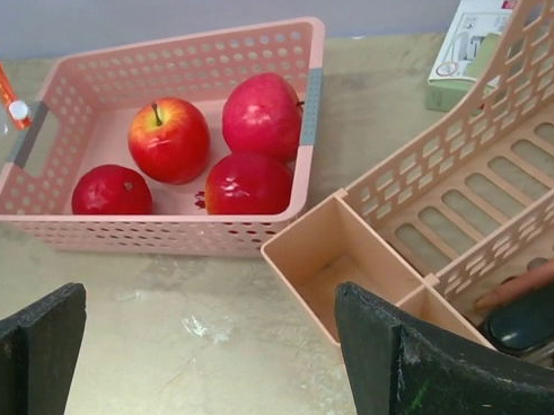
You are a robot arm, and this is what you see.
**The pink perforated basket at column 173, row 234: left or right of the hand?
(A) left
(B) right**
A

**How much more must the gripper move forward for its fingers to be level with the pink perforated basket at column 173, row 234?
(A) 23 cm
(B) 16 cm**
B

